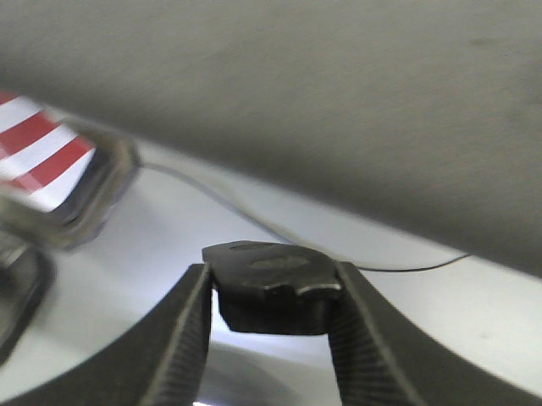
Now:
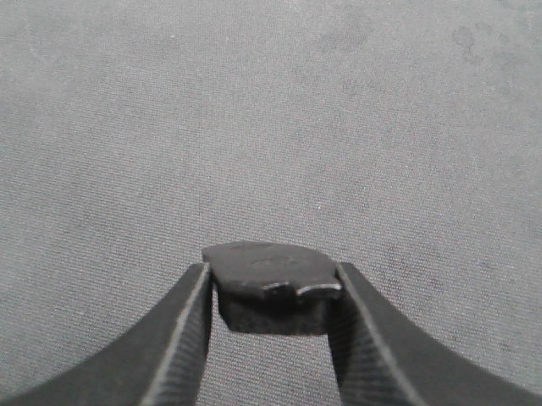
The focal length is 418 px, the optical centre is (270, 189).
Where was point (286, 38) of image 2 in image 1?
out of view
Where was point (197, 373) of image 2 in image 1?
on the gripper
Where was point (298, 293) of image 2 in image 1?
moved
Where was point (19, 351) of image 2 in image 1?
[235, 98]
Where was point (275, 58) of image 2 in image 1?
out of view
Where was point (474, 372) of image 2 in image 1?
on the gripper
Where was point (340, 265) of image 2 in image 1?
on the gripper
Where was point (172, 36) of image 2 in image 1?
out of view
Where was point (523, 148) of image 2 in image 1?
out of view
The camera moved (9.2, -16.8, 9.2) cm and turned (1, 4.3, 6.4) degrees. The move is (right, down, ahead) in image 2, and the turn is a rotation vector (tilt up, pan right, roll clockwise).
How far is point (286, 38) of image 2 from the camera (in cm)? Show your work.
Same point in image 1: out of view, so can't triangulate
Estimated depth ≈ 36.9 cm
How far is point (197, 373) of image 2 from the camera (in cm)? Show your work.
Same point in image 1: it moves with the camera, so can't triangulate
Estimated depth ≈ 9.2 cm
